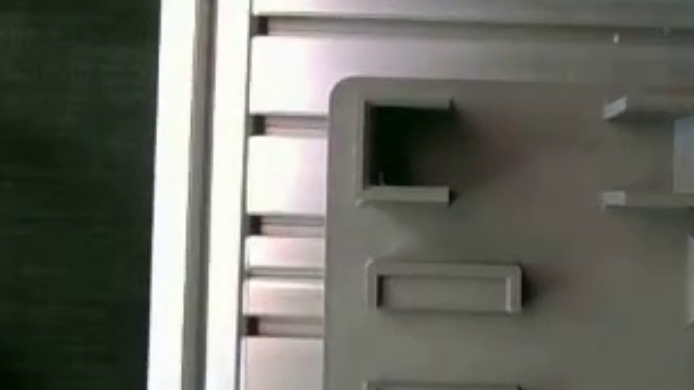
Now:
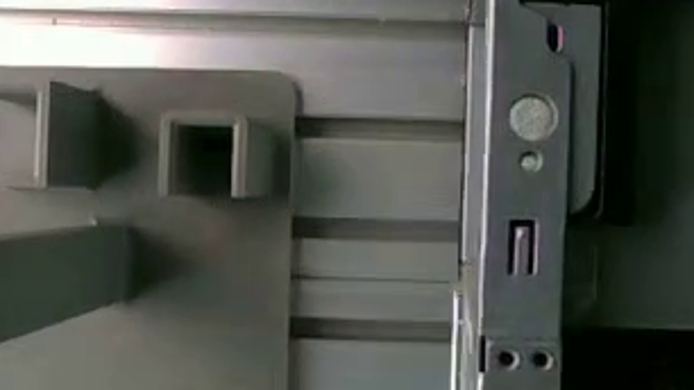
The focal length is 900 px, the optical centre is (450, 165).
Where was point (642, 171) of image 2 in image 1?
out of view
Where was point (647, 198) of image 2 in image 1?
out of view
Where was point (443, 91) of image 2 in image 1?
out of view
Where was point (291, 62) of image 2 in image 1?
out of view
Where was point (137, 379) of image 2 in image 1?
out of view
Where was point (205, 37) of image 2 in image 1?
out of view
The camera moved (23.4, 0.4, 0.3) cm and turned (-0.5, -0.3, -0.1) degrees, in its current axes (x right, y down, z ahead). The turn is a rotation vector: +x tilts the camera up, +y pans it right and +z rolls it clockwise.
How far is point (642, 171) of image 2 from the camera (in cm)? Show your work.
In image 1: out of view, so can't triangulate
Depth by eye ≈ 19.8 cm
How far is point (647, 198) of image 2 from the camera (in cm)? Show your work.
In image 1: out of view, so can't triangulate
Depth by eye ≈ 19.8 cm
